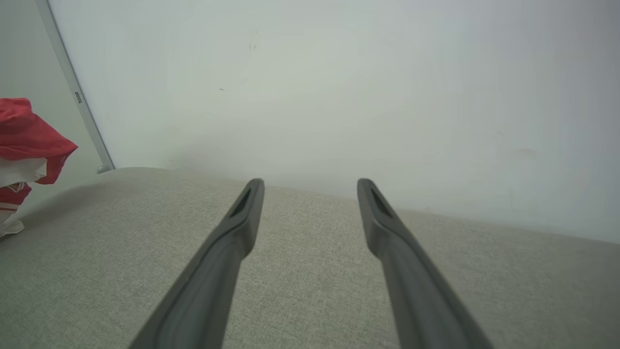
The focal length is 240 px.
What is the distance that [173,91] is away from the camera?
2.096ft

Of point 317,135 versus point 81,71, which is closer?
point 317,135

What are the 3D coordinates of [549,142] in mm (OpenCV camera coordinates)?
(420, -50, 394)

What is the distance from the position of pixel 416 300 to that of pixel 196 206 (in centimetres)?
39.0

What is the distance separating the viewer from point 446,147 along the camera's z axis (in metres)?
0.458

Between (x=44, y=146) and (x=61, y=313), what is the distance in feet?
0.953

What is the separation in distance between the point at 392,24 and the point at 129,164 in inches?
37.65

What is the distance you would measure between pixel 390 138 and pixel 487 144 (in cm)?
17.3

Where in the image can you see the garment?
(24, 140)

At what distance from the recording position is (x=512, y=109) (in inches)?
15.54

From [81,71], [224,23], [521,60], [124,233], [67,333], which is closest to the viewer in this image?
[67,333]

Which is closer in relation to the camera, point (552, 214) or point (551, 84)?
point (551, 84)

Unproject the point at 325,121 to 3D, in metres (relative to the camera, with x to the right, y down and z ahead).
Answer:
(0.036, -0.110, 0.522)

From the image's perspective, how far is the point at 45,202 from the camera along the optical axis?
0.426 m

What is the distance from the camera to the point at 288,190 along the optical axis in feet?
1.462

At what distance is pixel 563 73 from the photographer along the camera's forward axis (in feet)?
1.150

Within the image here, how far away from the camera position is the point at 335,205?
389 mm

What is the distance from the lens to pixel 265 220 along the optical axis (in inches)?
13.68

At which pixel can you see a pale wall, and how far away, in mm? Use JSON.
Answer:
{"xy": [339, 96], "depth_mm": 489}
